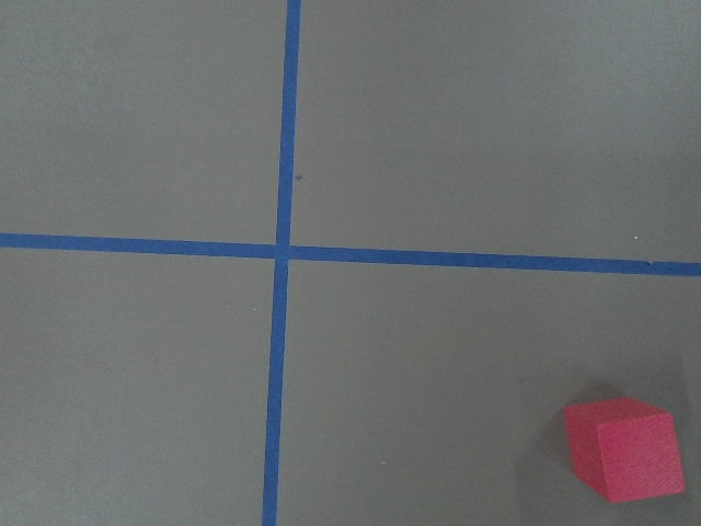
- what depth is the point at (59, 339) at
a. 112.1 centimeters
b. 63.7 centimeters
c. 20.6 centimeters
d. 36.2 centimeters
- d
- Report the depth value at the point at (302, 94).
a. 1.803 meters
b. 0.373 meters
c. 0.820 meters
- b
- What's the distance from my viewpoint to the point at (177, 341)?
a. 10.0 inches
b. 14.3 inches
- b
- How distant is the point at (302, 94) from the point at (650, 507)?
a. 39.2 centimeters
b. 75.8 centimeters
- a
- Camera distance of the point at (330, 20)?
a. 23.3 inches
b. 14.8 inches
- b
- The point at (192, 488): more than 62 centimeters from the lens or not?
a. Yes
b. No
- b
